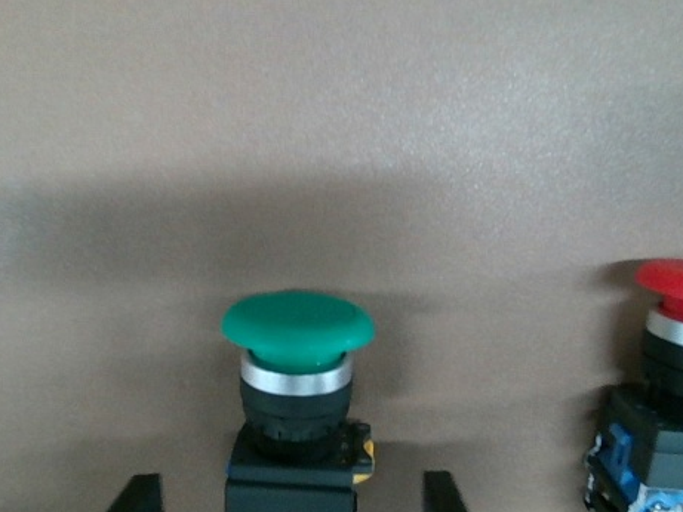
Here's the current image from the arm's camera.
Q1. depth from camera for the surface at (537,80)
Tell me briefly.
A1. Estimated at 0.15 m.

Q2. Say the depth of the green button. Tell me briefly. (Use "absent" if it's out of view.)
A2. Estimated at 0.14 m.

